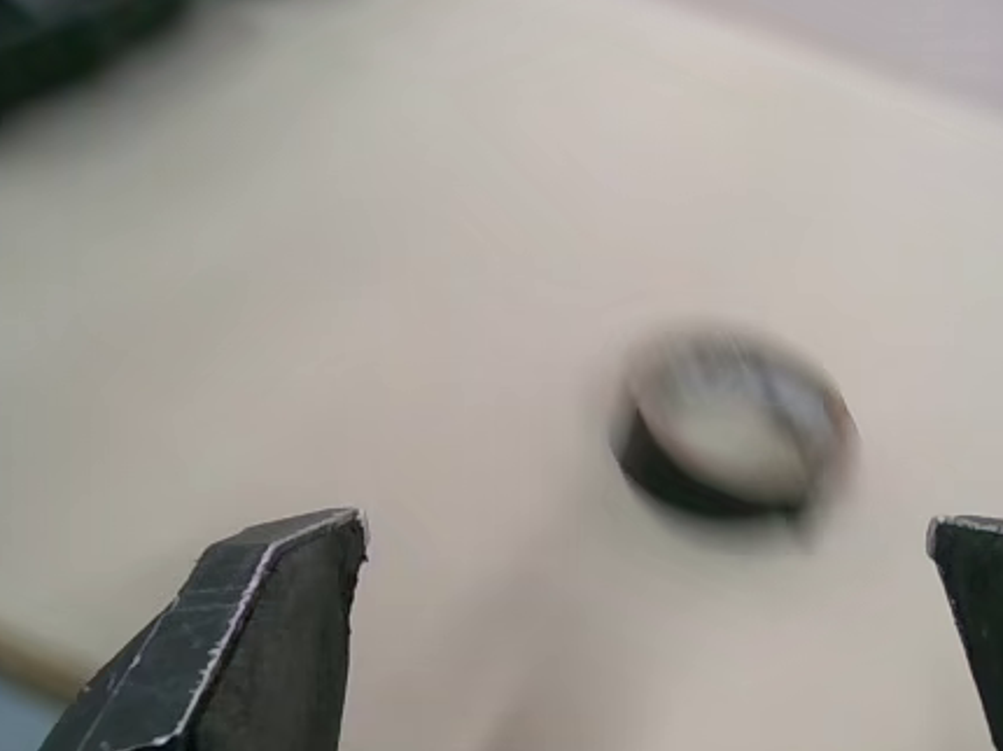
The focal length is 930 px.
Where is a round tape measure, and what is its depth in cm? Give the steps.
Position in the image: (735, 425)
Endpoints: (626, 412), (853, 443)
Size in the image = √((853 − 626)² + (443 − 412)²) = 229 px
Physical size ≈ 5.1 cm
Distance from the camera = focal length × physical size ÷ size in the image = 930 × 5.1 ÷ 229 = 20.7 cm
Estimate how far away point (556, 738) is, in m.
0.15
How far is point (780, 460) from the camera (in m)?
0.20
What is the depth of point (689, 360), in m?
0.22
